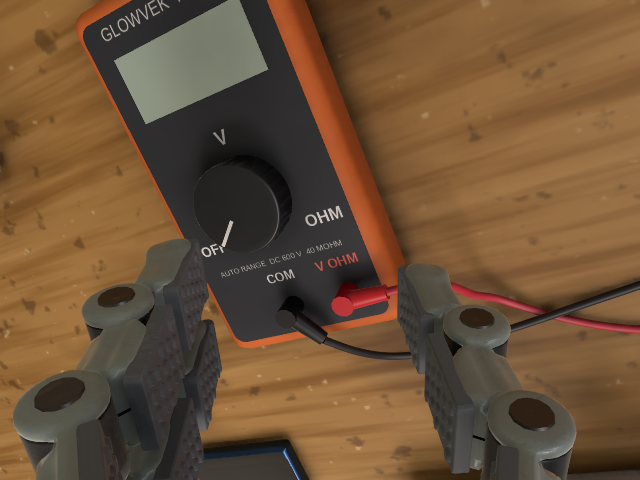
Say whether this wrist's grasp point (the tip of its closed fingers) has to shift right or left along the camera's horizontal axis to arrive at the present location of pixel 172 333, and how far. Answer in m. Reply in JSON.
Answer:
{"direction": "left", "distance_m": 0.027}

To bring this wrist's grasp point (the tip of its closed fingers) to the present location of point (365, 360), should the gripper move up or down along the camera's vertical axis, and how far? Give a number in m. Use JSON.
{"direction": "down", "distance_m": 0.040}

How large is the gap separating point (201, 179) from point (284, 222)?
0.035 metres

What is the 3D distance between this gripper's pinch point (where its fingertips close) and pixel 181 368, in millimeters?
40

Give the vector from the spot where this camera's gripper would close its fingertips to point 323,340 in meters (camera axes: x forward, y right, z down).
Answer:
(0.073, 0.005, 0.021)

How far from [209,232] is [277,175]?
3.5 cm

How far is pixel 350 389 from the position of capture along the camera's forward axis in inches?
10.87

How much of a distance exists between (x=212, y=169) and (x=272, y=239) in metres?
0.034

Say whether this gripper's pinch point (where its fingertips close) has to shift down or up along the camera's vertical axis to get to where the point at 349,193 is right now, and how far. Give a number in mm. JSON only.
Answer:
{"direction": "up", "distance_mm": 38}

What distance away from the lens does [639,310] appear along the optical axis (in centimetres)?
21.6

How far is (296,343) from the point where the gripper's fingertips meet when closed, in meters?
0.134

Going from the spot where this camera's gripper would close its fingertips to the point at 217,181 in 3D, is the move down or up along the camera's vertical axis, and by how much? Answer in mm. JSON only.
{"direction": "up", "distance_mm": 42}

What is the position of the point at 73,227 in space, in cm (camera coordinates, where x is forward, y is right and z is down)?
(28.4, -13.3, -0.7)

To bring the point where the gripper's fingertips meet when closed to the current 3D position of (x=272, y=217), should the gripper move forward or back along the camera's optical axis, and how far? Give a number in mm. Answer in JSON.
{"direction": "forward", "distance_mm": 51}

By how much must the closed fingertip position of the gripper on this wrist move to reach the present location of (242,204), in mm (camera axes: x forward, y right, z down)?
(52, -25, -34)

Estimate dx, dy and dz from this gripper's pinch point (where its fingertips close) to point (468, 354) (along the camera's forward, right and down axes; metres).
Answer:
(-0.033, 0.035, 0.004)

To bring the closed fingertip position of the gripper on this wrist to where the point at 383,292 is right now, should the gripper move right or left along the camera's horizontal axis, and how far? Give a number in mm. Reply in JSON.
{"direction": "right", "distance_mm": 28}

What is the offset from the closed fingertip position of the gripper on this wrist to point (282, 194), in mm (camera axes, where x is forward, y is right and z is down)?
(54, -10, -38)

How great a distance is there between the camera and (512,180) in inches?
8.24

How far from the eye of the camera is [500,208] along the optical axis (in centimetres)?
21.5
